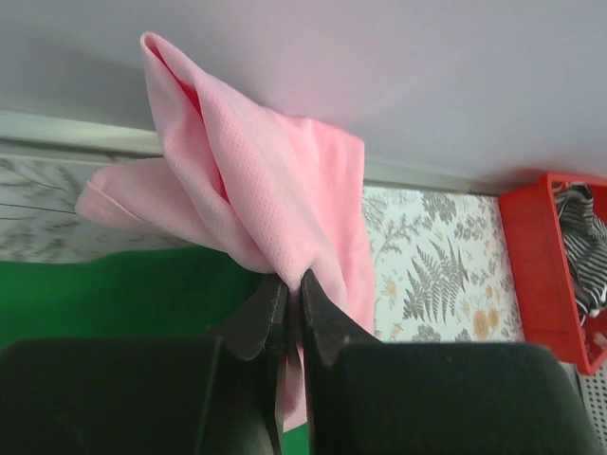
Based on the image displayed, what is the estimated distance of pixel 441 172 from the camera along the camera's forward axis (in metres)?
0.49

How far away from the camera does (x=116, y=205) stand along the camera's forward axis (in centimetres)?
16.0

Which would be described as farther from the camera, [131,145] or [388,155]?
[388,155]

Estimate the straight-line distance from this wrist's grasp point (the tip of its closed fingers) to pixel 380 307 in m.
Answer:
0.25

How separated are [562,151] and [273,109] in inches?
16.07

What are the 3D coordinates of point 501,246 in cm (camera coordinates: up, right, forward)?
(-2.5, 32.0, 57.5)

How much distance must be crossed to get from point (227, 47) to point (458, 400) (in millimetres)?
197

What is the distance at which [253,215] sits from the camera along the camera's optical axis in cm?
13.4

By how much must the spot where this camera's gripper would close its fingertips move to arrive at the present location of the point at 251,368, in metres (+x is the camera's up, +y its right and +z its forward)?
(-0.003, -0.006, -0.091)

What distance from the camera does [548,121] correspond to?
1.162ft

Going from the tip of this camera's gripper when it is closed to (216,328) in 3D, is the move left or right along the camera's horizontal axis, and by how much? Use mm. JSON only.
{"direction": "left", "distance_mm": 17}

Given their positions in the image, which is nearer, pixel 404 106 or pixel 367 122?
pixel 404 106

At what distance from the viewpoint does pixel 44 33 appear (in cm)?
15.9

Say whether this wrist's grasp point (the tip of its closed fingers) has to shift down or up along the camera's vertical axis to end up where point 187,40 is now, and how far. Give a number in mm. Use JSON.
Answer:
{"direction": "up", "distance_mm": 110}

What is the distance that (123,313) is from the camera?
0.22 meters

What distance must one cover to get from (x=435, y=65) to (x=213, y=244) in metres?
0.18

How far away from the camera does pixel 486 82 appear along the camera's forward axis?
0.26m

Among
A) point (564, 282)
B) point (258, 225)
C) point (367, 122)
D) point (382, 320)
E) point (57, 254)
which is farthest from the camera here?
point (564, 282)

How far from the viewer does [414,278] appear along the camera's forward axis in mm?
417

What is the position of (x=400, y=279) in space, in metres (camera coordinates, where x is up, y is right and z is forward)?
(-0.052, 0.113, 0.402)

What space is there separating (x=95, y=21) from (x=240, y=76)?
7.9 cm

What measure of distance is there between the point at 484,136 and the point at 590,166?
1.083 feet

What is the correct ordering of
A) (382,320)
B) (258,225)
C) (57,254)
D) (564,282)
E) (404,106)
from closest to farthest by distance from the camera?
(258,225) → (57,254) → (404,106) → (382,320) → (564,282)

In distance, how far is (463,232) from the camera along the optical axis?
505mm

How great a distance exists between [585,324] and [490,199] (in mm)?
325

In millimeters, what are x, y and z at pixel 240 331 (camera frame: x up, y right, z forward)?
(-22, -12, 82)
